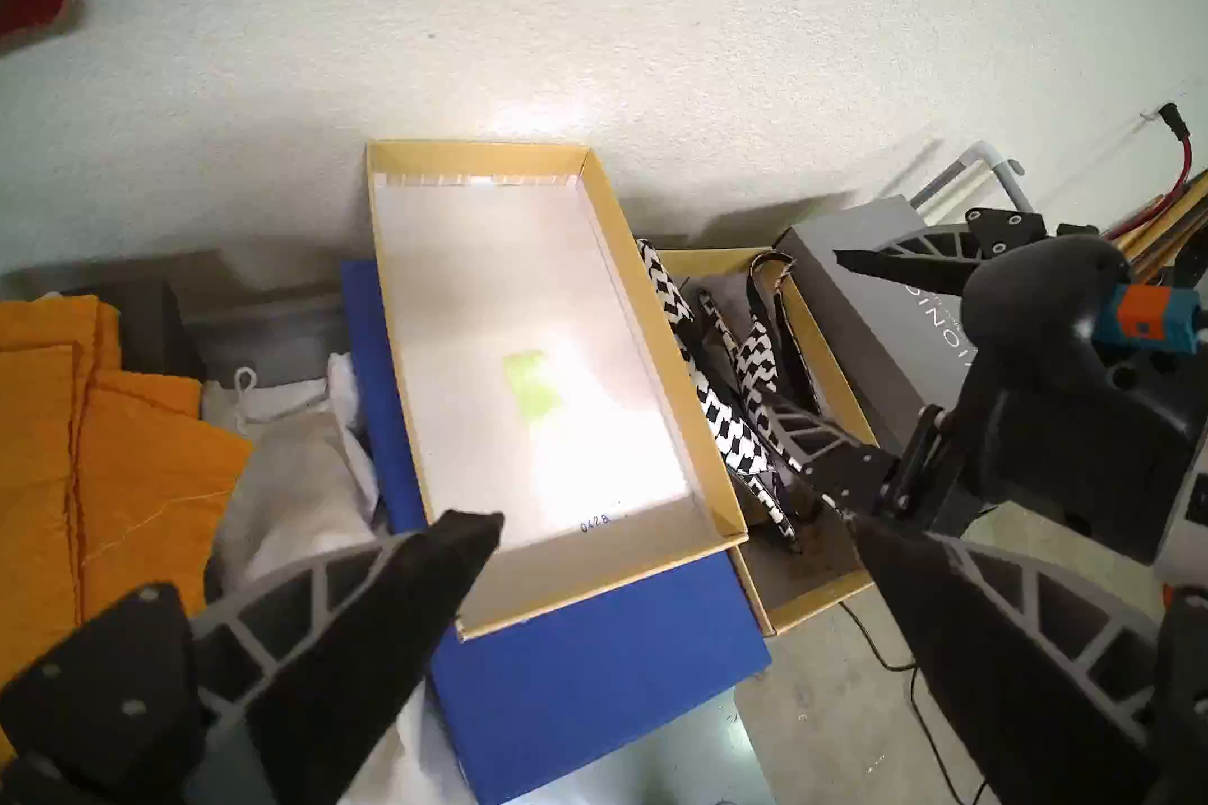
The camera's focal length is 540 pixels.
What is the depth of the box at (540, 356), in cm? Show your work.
Actual size: about 15.7 cm
Edges: (400, 396), (665, 321)
Size in the image = sqrt((665 - 400)^2 + (396 - 321)^2) = 275 px
Distance = focal length * actual size / size in the image = 540 * 15.7 / 275 = 30.8 cm
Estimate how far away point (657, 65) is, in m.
0.335
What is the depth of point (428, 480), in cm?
26.5
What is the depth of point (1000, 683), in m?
0.068
